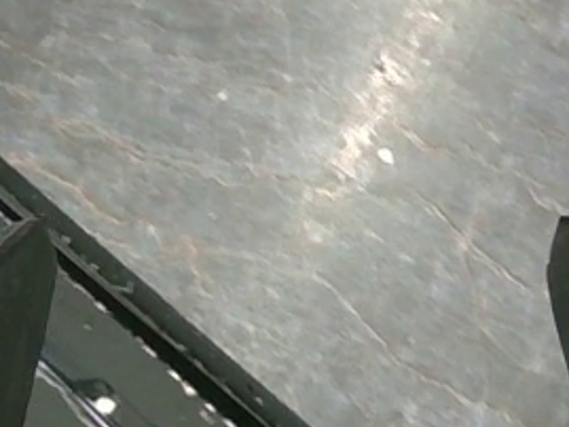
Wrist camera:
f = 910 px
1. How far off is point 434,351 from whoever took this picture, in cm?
It's roughly 45 centimetres from the lens.
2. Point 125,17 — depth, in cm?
I'd estimate 51 centimetres.
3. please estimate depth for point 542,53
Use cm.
I'd estimate 40 centimetres.
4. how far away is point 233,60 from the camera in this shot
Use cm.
48 centimetres or so.
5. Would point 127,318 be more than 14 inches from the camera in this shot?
yes
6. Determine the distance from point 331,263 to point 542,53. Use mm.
It comes to 152 millimetres.
